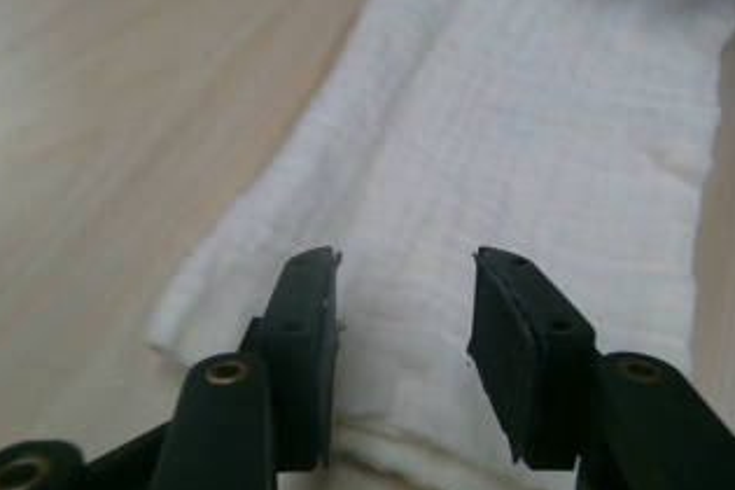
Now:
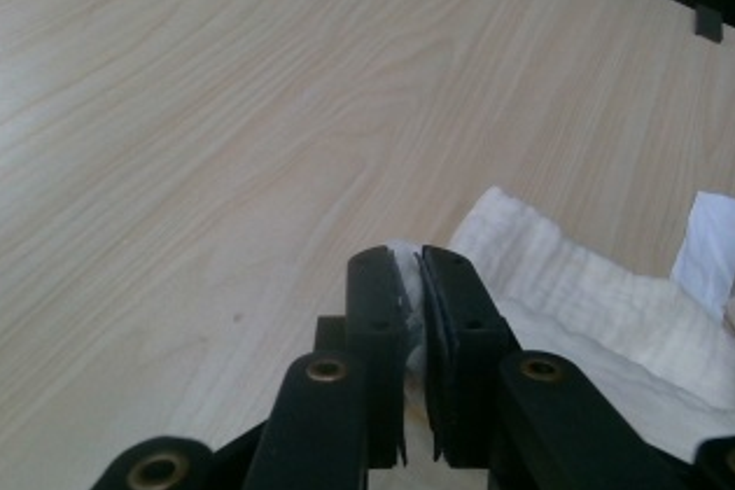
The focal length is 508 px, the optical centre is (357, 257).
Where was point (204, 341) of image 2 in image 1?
[99, 137]
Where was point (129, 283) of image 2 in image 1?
[18, 86]
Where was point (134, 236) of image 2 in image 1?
[27, 44]
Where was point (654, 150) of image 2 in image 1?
out of view
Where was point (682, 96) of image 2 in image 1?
out of view
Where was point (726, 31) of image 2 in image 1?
out of view
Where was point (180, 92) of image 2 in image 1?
out of view
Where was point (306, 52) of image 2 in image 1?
out of view
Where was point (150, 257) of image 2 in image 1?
[44, 63]
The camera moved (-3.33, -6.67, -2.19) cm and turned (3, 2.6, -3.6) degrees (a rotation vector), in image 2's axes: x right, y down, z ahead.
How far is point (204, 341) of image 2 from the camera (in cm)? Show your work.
Match in image 1: (99, 137)
Lens distortion: small
With the camera's turn undone = (99, 137) rotated by (-3, -2.6, 3.6) degrees = (80, 145)
Parallax in y = 145 − 341 = -196 px
Pixels from centre = 145 − 257 = -112 px
Depth = (focal length × move down − pixels from centre × move ahead) ÷ parallax = (508 × (-6.67) − (-112) × (-2.19)) ÷ (-196) = (-3388.36 − 245.28) ÷ (-196) = -3633.64 ÷ (-196) = 18.5 cm
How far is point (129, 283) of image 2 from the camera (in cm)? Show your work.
Match in image 1: (18, 86)
Lens distortion: small
With the camera's turn undone = (18, 86) rotated by (-3, -2.6, 3.6) degrees = (1, 88)
Parallax in y = 88 − 283 = -195 px
Pixels from centre = 88 − 257 = -169 px
Depth = (focal length × move down − pixels from centre × move ahead) ÷ parallax = (508 × (-6.67) − (-169) × (-2.19)) ÷ (-195) = (-3388.36 − 370.11) ÷ (-195) = -3758.47 ÷ (-195) = 19.3 cm
